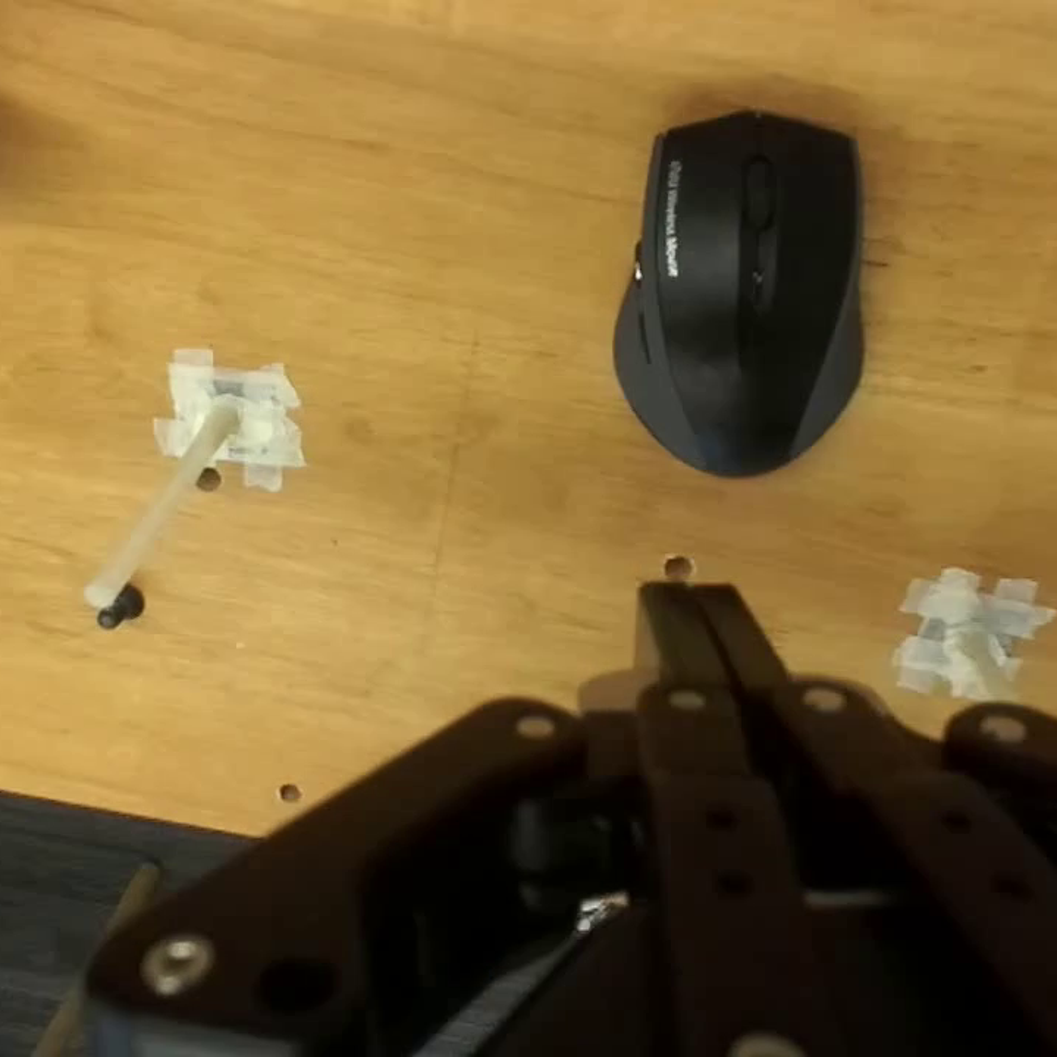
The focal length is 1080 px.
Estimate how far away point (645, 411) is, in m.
0.324
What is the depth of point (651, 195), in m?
0.294
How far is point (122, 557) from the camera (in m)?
0.371
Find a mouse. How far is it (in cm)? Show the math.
Pixel: (740, 310)
Edge pixels: (738, 112), (738, 476)
Size in the image = 476 − 112 = 364 px
Real size ≈ 10.3 cm
Depth = focal length × real size ÷ size in the image = 1080 × 10.3 ÷ 364 = 30.6 cm
